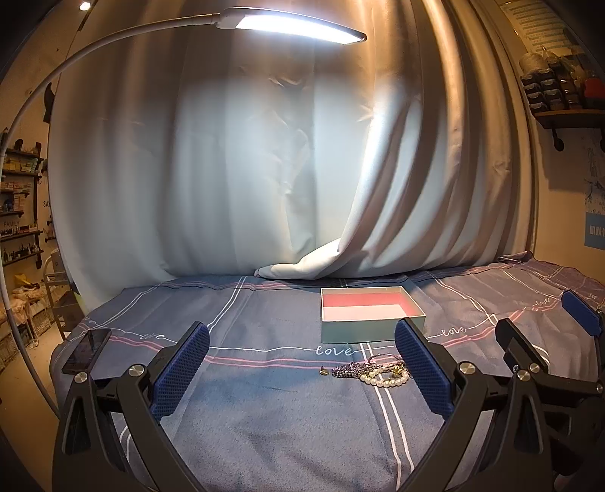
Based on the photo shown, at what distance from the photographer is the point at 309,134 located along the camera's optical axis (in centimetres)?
54.8

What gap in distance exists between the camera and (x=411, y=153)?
478mm

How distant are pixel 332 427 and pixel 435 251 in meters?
0.635

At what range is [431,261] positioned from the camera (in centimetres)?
68.3

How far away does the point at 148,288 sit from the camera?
2.125ft

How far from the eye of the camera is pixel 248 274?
2.500ft

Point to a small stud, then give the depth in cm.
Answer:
(322,371), 32.4 cm

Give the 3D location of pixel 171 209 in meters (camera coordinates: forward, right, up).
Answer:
(0.598, -0.383, 0.132)

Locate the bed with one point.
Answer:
(265,416)

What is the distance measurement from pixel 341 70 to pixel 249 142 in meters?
0.314

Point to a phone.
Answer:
(87, 350)

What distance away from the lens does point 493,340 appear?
1.035ft

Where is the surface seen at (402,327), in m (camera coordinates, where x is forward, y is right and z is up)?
(0.104, 0.050, -0.036)

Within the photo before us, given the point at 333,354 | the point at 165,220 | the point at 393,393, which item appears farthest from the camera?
the point at 165,220

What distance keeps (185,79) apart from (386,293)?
759 millimetres

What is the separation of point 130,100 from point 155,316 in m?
0.606

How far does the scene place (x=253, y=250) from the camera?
702 millimetres

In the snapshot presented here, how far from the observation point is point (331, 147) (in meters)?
0.539

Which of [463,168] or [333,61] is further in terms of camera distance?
[463,168]

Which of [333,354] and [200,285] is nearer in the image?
[333,354]
